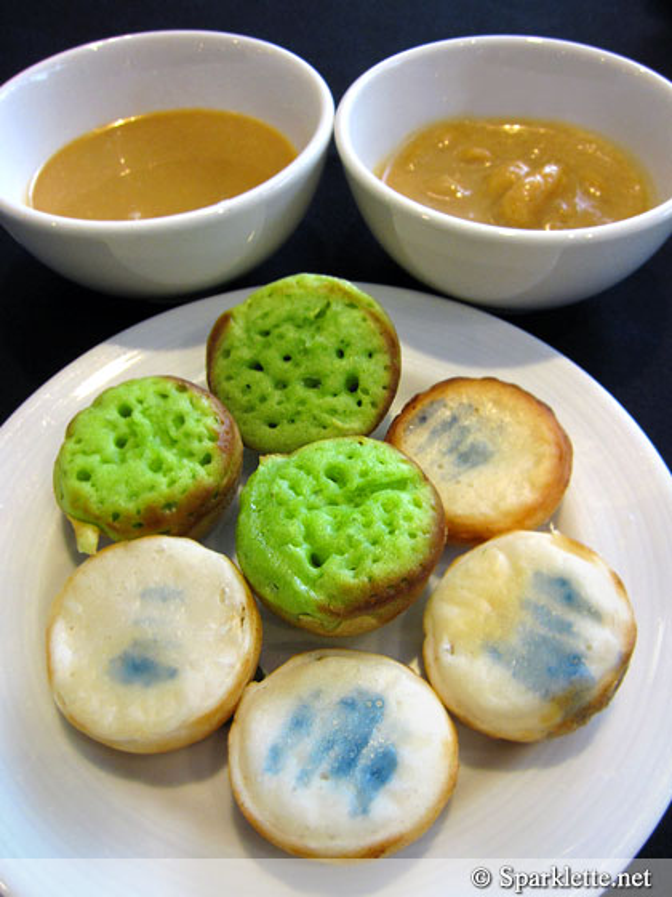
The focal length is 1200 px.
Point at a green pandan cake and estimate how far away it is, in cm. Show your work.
Location: (340, 534)
Opposite edges: (237, 551), (444, 516)
Span in the image = √((444 − 237)² + (551 − 516)²) = 210 px
Physical span ≈ 5.9 cm
Distance from the camera = focal length × physical span / span in the image = 1200 × 5.9 / 210 = 33.7 cm
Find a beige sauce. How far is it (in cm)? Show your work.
Location: (517, 173)
Opposite edges: (386, 160), (648, 186)
Span in the image = √((648 − 386)² + (186 − 160)²) = 263 px
Physical span ≈ 9.5 cm
Distance from the camera = focal length × physical span / span in the image = 1200 × 9.5 / 263 = 43.3 cm
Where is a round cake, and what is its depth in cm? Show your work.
Location: (341, 755)
Opposite edges: (229, 753), (456, 756)
Span in the image = √((456 − 229)² + (756 − 753)²) = 227 px
Physical span ≈ 5.9 cm
Distance from the camera = focal length × physical span / span in the image = 1200 × 5.9 / 227 = 31.2 cm
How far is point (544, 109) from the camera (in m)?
0.46
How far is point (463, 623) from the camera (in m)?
0.33
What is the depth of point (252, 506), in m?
0.35
